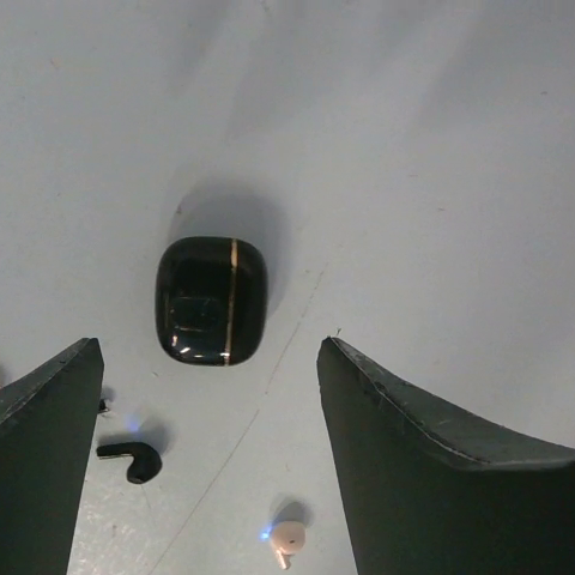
> After a horizontal flip of the image, would the cream earbud at pixel column 290, row 530 sit on the left side of the black earbud at pixel column 141, row 472?
[A] no
[B] yes
[B]
> To put the cream earbud at pixel column 290, row 530 on the opposite side of the black earbud at pixel column 141, row 472 in the camera's view, should it be moved right or left?
[A] left
[B] right
[A]
